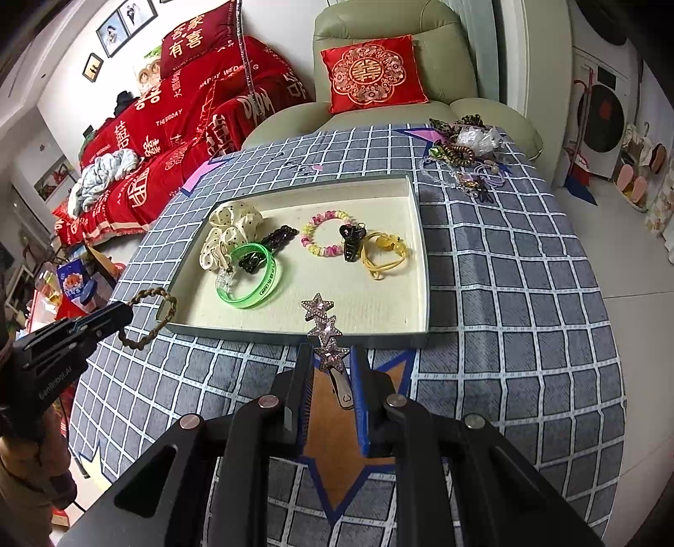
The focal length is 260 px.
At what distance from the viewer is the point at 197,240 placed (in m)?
0.33

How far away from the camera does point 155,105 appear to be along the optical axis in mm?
1221

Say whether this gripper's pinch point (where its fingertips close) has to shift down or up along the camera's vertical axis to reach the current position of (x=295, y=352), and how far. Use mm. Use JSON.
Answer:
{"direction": "down", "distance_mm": 23}

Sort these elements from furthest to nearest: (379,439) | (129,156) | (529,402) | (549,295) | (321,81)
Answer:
1. (129,156)
2. (321,81)
3. (549,295)
4. (529,402)
5. (379,439)

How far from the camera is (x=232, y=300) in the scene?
263mm

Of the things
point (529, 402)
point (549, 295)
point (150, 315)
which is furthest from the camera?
point (150, 315)

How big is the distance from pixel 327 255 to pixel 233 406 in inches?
7.25

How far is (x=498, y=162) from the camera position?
32.8 cm

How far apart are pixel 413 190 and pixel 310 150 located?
0.28 meters

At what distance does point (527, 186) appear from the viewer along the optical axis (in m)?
0.28

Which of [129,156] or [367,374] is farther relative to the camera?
[129,156]

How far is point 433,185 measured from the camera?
0.32 meters

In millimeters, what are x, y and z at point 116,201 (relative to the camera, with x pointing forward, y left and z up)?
(1222, 1431, 579)

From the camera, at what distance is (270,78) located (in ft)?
3.54

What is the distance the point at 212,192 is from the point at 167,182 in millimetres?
953

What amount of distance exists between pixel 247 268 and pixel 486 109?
0.89 meters

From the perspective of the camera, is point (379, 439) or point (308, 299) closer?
point (379, 439)

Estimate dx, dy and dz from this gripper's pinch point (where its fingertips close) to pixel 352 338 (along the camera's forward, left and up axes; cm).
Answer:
(6.6, -1.6, -0.2)

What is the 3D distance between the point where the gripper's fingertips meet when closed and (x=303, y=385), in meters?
0.04

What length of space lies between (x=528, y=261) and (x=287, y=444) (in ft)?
0.95

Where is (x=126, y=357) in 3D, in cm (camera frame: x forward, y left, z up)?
(27.9, 29.5, -10.2)

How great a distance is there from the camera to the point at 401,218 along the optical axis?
0.965 ft

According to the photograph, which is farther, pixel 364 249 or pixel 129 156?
pixel 129 156

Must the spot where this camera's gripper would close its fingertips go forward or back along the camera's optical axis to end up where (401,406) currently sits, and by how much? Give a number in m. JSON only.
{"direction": "back", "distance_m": 0.053}

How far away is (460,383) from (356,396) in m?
0.14

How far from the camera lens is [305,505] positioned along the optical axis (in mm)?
151

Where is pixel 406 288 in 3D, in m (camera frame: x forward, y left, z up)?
(0.240, -0.073, -0.001)
